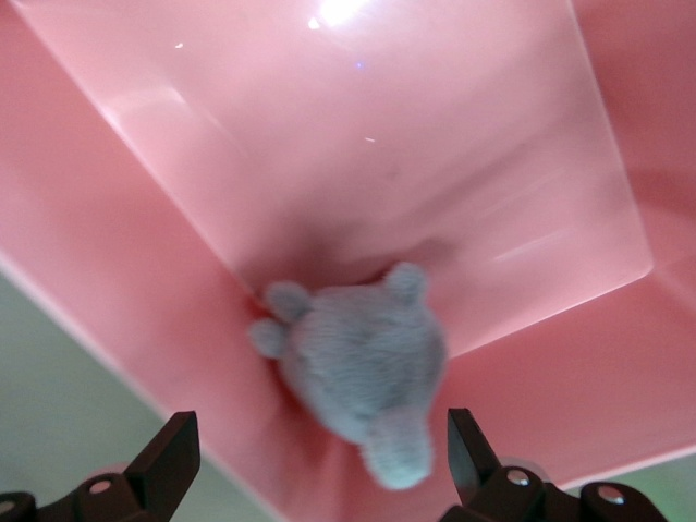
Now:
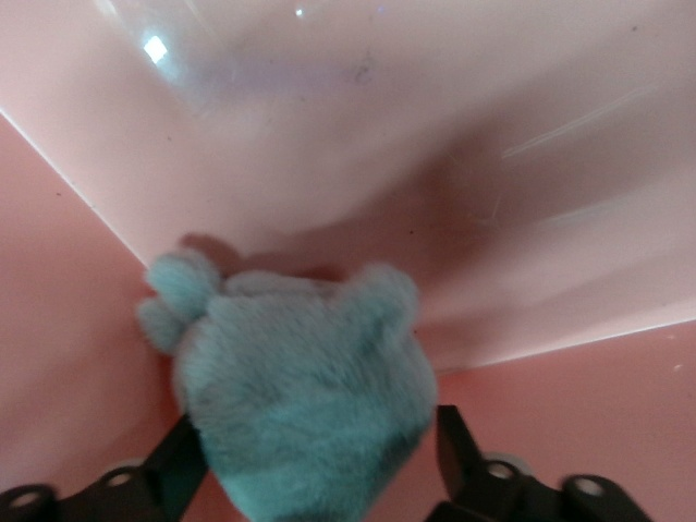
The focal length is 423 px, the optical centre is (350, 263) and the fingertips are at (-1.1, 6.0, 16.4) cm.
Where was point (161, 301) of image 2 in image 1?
[272, 313]
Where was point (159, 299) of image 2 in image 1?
[268, 314]
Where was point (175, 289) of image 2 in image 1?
[286, 297]
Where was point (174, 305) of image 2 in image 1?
[284, 311]
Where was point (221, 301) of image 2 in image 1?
[317, 298]
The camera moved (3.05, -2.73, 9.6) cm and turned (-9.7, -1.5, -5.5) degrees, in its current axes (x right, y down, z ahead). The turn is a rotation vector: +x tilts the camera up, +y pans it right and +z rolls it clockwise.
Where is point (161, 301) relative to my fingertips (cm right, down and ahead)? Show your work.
Same point in image 1: (272, 313)
Lens distortion: small
Without the rotation = (272, 313) rotated by (9.7, 1.5, 5.5) degrees = (283, 234)
Parallax in x = 283 - 161 = 122 px
Pixels from centre = 283 - 350 = -67 px
Depth = (focal length * move right - pixels from centre * move ahead) / parallax = (423 * 3.05 - (-67) * 9.6) / 122 = (1290.15 - (-643.2)) / 122 = 1933.35 / 122 = 15.8 cm
Right of the camera = (x - centre x) * depth / focal length = (161 - 350) * 15.8 / 423 = -7.1 cm
Down from the camera = (y - centre y) * depth / focal length = (301 - 263) * 15.8 / 423 = 1.4 cm
From the fingertips = (right, down, depth) - fingertips = (-7.1, 1.4, 15.8) - (-1.1, 6.0, 16.4) = (-6.0, -4.6, -0.6) cm
Between the fingers? no
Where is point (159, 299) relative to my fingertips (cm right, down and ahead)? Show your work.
Same point in image 1: (268, 314)
Lens distortion: small
Without the rotation = (268, 314) rotated by (9.7, 1.5, 5.5) degrees = (279, 235)
Parallax in x = 279 - 159 = 120 px
Pixels from centre = 279 - 350 = -71 px
Depth = (focal length * move right - pixels from centre * move ahead) / parallax = (423 * 3.05 - (-71) * 9.6) / 120 = (1290.15 - (-681.6)) / 120 = 1971.75 / 120 = 16.4 cm
Right of the camera = (x - centre x) * depth / focal length = (159 - 350) * 16.4 / 423 = -7.4 cm
Down from the camera = (y - centre y) * depth / focal length = (299 - 263) * 16.4 / 423 = 1.4 cm
From the fingertips = (right, down, depth) - fingertips = (-7.4, 1.4, 16.4) - (-1.1, 6.0, 16.4) = (-6.3, -4.6, 0.0) cm
Between the fingers? no
